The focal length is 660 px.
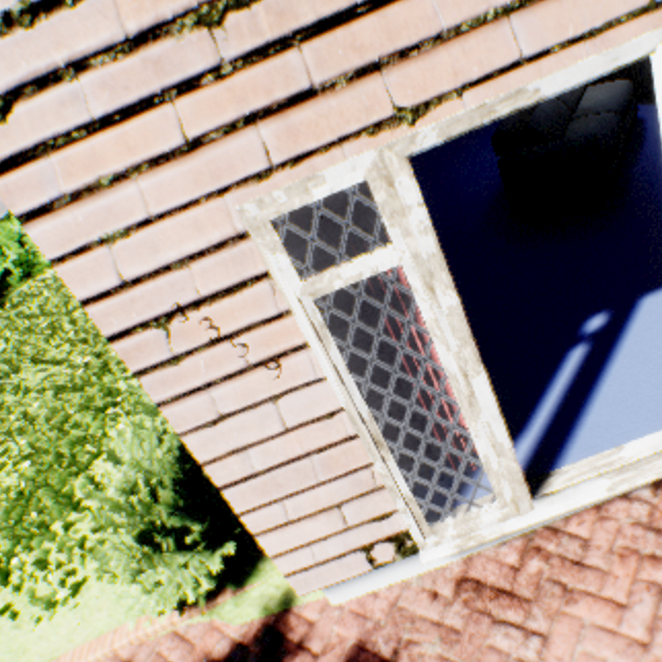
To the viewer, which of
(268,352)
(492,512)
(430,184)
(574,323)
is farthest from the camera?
(430,184)

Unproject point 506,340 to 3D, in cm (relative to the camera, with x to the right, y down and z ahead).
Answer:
(145, 9, 525)

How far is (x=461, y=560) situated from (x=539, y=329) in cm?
208

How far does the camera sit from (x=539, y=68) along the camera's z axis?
259 cm

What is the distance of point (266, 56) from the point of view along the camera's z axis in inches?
101

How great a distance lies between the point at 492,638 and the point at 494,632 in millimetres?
38

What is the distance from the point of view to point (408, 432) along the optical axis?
3.85 meters

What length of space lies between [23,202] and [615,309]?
4.07 m

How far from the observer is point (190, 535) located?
178 inches

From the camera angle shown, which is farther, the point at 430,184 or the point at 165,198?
the point at 430,184

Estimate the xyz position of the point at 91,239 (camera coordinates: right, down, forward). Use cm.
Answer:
(-95, -35, 287)

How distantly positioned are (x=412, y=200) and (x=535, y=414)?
7.20 ft

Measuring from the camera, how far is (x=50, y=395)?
9.54m

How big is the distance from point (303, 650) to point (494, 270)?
3899 mm

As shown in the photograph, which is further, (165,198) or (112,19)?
(165,198)

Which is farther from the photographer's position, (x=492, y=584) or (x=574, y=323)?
(x=574, y=323)

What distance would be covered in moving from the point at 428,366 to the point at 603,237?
10.8 feet

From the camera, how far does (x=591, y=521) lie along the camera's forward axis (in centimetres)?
373

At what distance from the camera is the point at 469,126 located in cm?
267

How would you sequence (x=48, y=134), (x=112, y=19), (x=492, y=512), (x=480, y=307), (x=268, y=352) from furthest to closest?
(x=480, y=307)
(x=492, y=512)
(x=268, y=352)
(x=48, y=134)
(x=112, y=19)

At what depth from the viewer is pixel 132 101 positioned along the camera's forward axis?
2.63 metres

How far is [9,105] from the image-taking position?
2.63 meters

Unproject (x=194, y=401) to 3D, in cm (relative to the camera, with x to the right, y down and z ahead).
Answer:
(-64, 36, 325)
